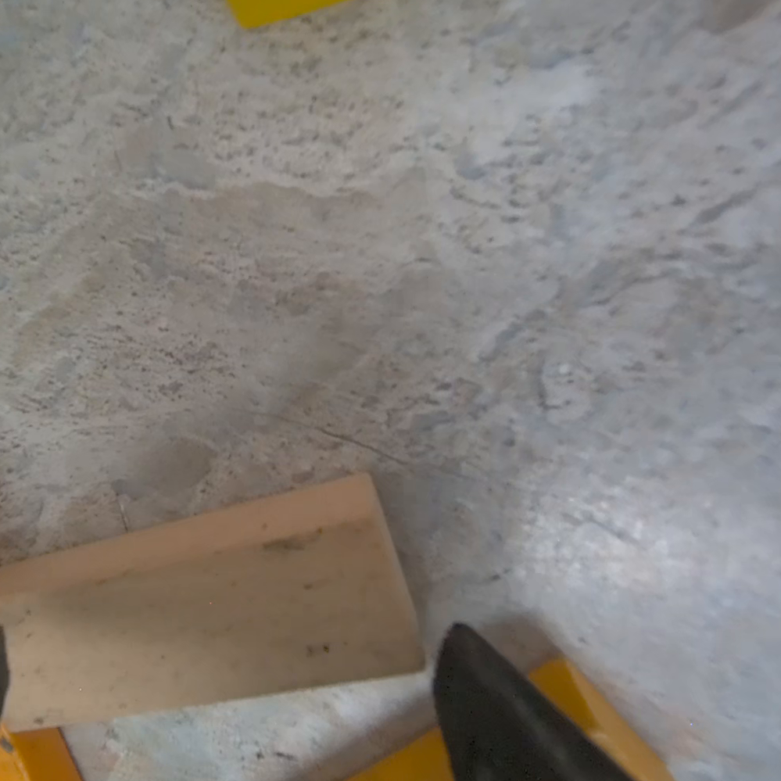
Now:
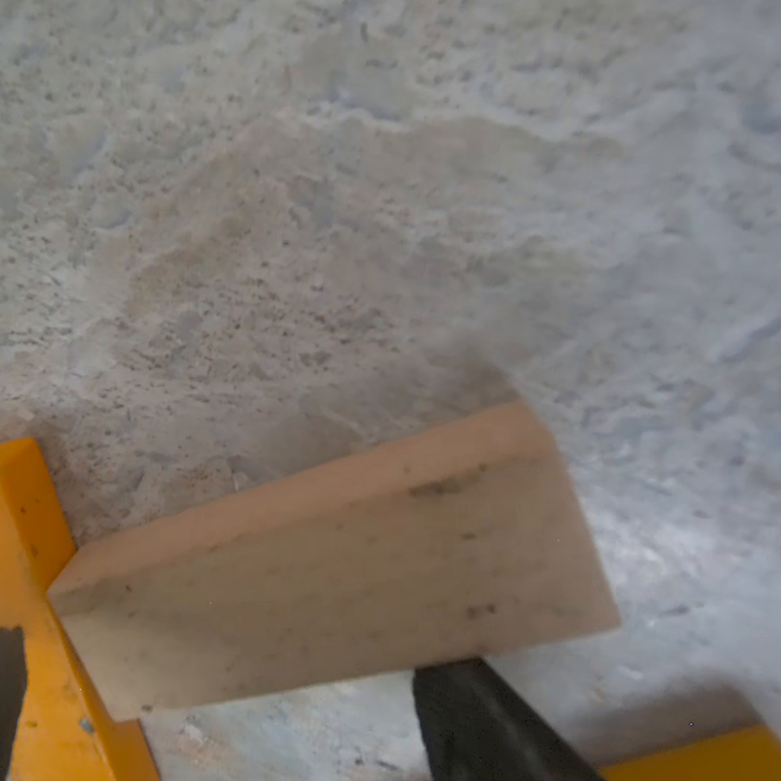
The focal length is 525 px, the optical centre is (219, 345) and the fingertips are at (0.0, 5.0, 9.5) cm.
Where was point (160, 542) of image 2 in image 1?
[58, 572]
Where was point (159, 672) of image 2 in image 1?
[51, 689]
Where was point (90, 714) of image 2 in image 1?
[8, 733]
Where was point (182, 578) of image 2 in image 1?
[75, 605]
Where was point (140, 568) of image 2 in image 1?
[39, 594]
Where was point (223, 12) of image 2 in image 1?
[62, 114]
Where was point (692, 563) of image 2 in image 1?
[494, 534]
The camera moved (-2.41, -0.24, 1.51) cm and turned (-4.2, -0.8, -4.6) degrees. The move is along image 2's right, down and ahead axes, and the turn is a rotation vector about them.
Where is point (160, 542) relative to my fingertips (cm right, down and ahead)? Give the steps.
Same point in image 1: (58, 572)
Lens distortion: small
Without the rotation = (58, 572) rotated by (4.2, 0.8, 4.6) degrees = (55, 514)
Parallax in x = 55 - 160 = -105 px
Pixels from centre = 55 - 219 = -164 px
Depth = (focal length * move right - pixels from centre * move ahead) / parallax = (525 * (-2.41) - (-164) * 1.51) / (-105) = (-1265.25 - (-247.64)) / (-105) = -1017.61 / (-105) = 9.7 cm
Right of the camera: about -1.1 cm
Down from the camera: about 3.4 cm
From the fingertips = (right, down, depth) - fingertips = (-1.1, 3.4, 9.7) - (0.0, 5.0, 9.5) = (-1.1, -1.6, 0.2) cm
Would the fingertips close on that exact spot? maybe
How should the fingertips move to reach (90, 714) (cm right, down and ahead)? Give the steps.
Same point in image 1: (8, 733)
Lens distortion: small
Without the rotation = (8, 733) rotated by (4.2, 0.8, 4.6) degrees = (-1, 658)
Parallax in x = -1 - 90 = -91 px
Pixels from centre = -1 - 219 = -220 px
Depth = (focal length * move right - pixels from centre * move ahead) / parallax = (525 * (-2.41) - (-220) * 1.51) / (-91) = (-1265.25 - (-332.2)) / (-91) = -933.05 / (-91) = 10.3 cm
Right of the camera: about -2.5 cm
Down from the camera: about 6.8 cm
From the fingertips = (right, down, depth) - fingertips = (-2.5, 6.8, 10.3) - (0.0, 5.0, 9.5) = (-2.5, 1.8, 0.8) cm
Would the fingertips close on that exact spot? no
